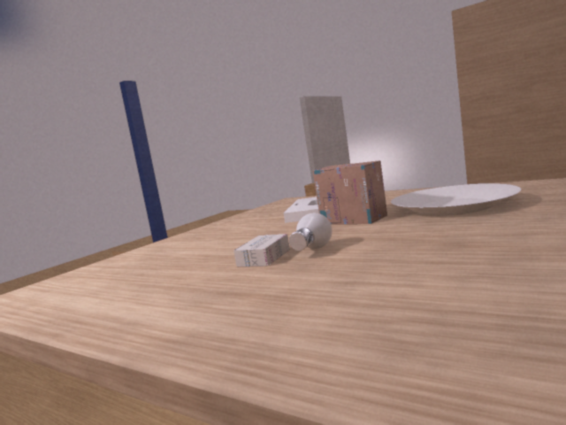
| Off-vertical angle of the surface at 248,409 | 0° |
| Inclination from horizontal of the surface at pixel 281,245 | 90° |
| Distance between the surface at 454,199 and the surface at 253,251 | 41.9 centimeters |
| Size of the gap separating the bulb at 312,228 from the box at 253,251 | 1.5 centimeters |
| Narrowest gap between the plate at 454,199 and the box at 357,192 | 0.8 centimeters |
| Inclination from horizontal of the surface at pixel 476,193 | 23° |
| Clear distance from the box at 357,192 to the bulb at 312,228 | 11.5 centimeters |
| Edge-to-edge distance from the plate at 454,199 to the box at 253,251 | 20.5 centimeters |
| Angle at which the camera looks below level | 9° |
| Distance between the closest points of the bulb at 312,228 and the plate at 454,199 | 15.2 centimeters |
